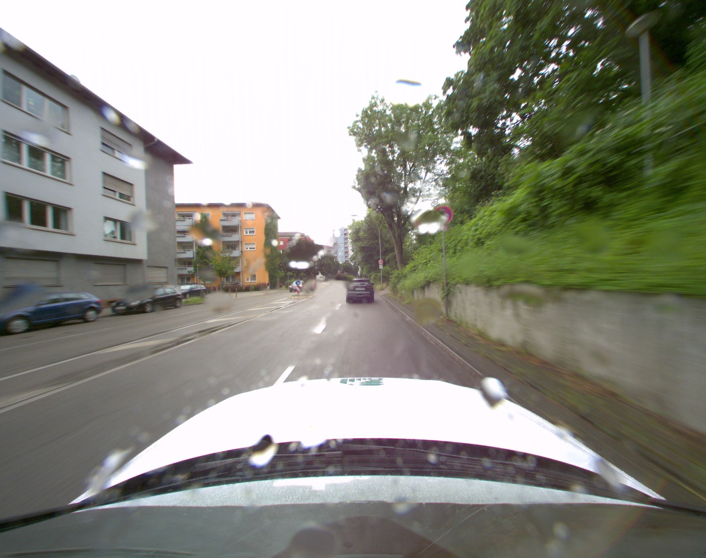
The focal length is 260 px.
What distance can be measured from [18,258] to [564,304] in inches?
876

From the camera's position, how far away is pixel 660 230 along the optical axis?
3327 mm

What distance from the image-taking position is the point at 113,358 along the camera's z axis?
5455mm

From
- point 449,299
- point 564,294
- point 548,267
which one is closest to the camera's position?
point 564,294

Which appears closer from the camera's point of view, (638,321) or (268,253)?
(638,321)

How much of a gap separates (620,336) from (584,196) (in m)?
3.35

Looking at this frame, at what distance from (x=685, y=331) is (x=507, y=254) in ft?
9.21

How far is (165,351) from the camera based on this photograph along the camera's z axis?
5.79 metres

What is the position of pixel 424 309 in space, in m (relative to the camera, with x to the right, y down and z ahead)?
(2.59, 1.25, 10.27)

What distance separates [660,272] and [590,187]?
109 inches

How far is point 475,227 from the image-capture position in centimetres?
831

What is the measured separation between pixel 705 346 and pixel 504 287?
2.97 m

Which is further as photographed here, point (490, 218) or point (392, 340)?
point (490, 218)

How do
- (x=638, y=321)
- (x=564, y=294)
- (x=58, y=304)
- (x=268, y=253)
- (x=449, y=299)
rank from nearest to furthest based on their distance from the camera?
1. (x=638, y=321)
2. (x=564, y=294)
3. (x=449, y=299)
4. (x=58, y=304)
5. (x=268, y=253)

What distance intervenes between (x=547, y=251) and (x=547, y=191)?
1711 mm

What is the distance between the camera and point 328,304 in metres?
15.6

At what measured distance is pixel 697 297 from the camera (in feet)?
6.99

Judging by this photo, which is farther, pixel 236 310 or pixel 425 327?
pixel 236 310

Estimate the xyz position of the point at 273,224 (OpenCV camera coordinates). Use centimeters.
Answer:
(-1664, -1029, 5236)

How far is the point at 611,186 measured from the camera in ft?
15.4

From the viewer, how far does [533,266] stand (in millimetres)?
3996

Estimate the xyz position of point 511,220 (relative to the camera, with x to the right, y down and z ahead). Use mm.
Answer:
(3804, -1386, 6529)

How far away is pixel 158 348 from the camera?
20.4 ft
